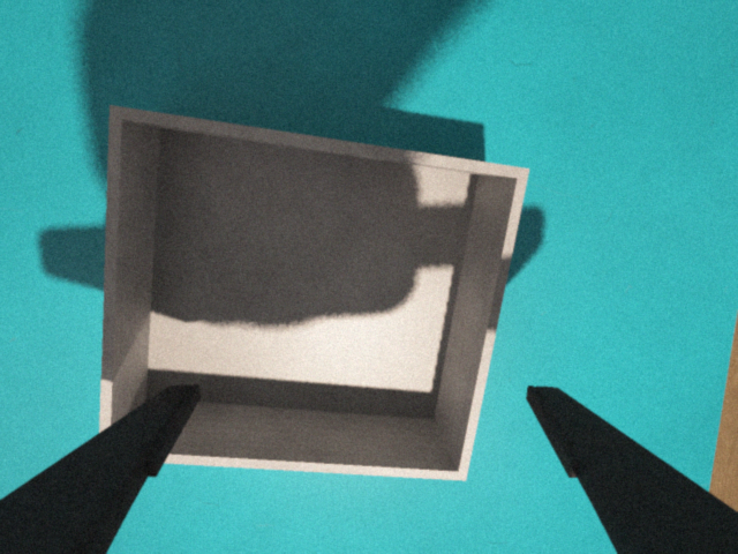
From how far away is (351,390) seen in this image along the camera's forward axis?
0.576 ft

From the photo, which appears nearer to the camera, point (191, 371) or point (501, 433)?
point (191, 371)

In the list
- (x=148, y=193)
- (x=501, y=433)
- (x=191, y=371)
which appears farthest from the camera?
(x=501, y=433)

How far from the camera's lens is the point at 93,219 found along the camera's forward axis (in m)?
0.156

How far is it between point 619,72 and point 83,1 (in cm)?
16.5

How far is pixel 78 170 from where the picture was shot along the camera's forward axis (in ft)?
0.500

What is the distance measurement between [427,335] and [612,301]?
0.229 feet

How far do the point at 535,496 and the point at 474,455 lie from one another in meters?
0.033

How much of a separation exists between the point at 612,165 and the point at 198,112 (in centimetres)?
13.7

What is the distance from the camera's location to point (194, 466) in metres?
0.179

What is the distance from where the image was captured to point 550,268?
17.7 centimetres

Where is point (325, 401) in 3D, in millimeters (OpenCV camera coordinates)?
(-15, 43, 175)

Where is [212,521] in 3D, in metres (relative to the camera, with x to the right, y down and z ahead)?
(-0.057, 0.090, 0.184)

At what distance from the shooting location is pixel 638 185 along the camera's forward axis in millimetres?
174

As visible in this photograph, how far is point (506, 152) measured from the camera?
166 millimetres

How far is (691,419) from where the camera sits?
0.198 m

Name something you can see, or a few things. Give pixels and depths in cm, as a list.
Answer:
- tray (303,293): 16.6 cm
